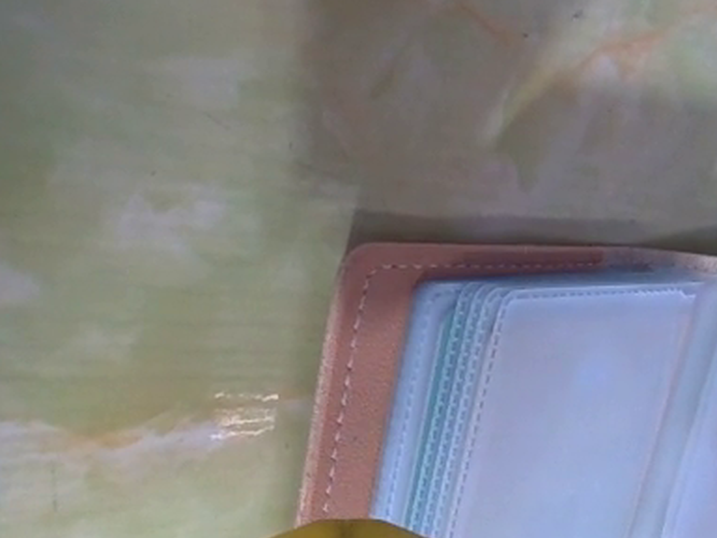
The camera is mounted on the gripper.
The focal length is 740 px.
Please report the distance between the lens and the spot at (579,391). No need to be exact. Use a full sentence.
Along the camera's viewing axis, the spot at (579,391) is 126 mm out.

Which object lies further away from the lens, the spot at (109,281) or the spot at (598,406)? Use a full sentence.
Between the spot at (598,406) and the spot at (109,281), the one that lies farther from the camera is the spot at (598,406).

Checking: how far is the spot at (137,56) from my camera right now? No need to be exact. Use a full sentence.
In camera coordinates, the spot at (137,56) has a depth of 83 mm.

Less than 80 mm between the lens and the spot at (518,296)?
nope

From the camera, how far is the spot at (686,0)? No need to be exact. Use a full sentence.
The camera sees the spot at (686,0) at a depth of 135 mm.

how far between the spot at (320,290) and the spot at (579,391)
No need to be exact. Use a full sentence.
The distance separating the spot at (320,290) and the spot at (579,391) is roughly 51 mm.

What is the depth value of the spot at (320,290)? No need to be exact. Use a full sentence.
In camera coordinates, the spot at (320,290) has a depth of 107 mm.

